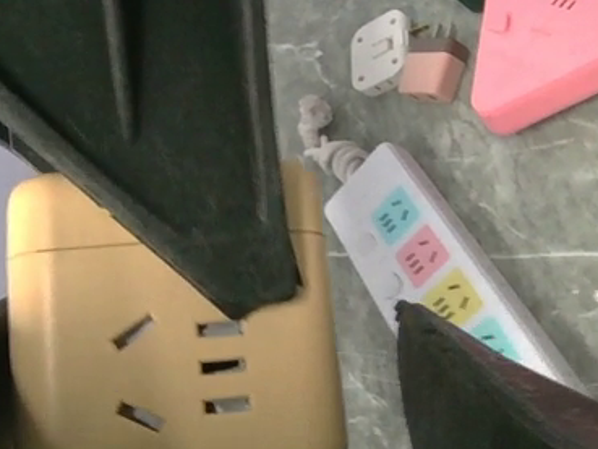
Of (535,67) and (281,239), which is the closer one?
(281,239)

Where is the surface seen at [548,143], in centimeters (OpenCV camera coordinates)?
(16.6, -5.4, 48.2)

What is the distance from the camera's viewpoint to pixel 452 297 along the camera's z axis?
1.525 feet

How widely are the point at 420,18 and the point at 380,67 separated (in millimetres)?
55

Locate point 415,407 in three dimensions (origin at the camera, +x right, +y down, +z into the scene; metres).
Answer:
(0.021, 0.034, 0.130)

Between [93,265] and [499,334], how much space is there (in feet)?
1.186

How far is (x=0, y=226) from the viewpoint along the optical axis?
0.792 meters

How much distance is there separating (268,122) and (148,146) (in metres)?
0.020

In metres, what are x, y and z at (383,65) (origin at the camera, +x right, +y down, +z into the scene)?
(0.069, -0.132, 0.592)

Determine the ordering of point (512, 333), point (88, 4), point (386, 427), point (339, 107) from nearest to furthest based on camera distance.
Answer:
point (88, 4)
point (512, 333)
point (386, 427)
point (339, 107)

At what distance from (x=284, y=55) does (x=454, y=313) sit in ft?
1.211

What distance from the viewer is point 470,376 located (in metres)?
0.102

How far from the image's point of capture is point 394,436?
501mm

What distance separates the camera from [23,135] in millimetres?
106

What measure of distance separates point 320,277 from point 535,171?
1.297 feet

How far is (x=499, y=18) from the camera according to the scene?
487 millimetres

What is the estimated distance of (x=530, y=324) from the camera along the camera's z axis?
0.433 meters

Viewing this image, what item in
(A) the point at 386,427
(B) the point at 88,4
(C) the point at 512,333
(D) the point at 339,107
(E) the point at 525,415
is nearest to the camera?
(E) the point at 525,415

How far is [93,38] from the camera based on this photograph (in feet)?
0.363

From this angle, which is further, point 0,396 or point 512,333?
point 512,333

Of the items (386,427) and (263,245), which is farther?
(386,427)

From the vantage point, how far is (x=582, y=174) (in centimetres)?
45.9

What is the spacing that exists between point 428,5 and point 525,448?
56.3cm
